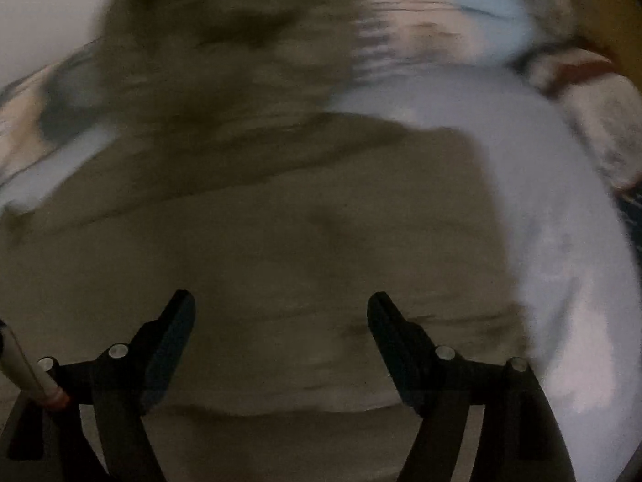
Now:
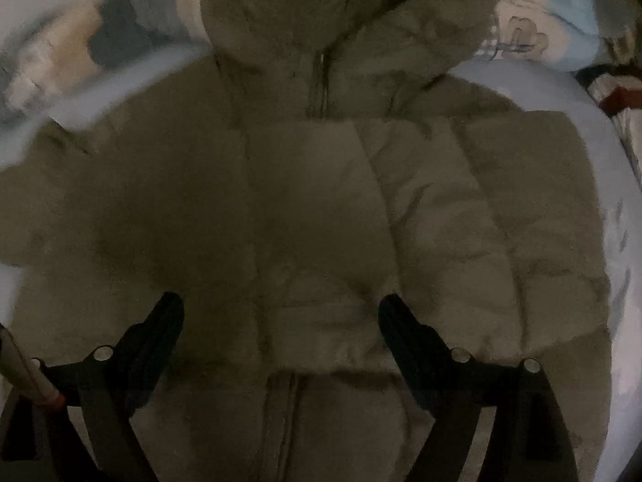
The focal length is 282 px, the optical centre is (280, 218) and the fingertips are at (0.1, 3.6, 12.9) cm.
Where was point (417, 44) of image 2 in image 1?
[279, 96]
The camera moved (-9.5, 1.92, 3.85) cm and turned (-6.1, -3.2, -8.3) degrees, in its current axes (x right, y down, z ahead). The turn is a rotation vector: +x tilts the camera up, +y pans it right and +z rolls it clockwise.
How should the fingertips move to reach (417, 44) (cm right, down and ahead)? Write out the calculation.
In image 1: (279, 96)
Lens distortion: too large to triangulate
Depth ≈ 20.1 cm
Right of the camera ≈ 12.6 cm
Down from the camera ≈ -16.0 cm
From the fingertips = (right, down, depth) - fingertips = (12.6, -16.0, 20.1) - (0.1, 3.6, 12.9) = (12.5, -19.6, 7.2) cm
If I closed now, would that point be between the fingertips? no
